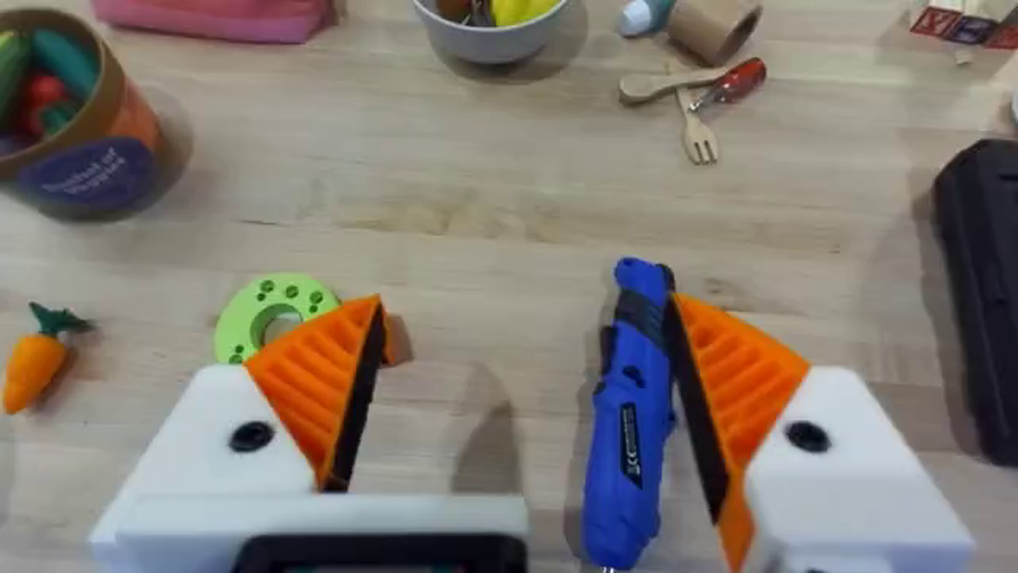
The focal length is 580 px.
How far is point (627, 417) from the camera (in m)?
0.362
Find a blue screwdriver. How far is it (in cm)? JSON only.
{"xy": [633, 414], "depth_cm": 36.2}
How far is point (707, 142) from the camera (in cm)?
48.8
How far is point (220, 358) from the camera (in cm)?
40.3
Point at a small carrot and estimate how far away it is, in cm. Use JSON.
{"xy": [40, 350], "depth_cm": 39.8}
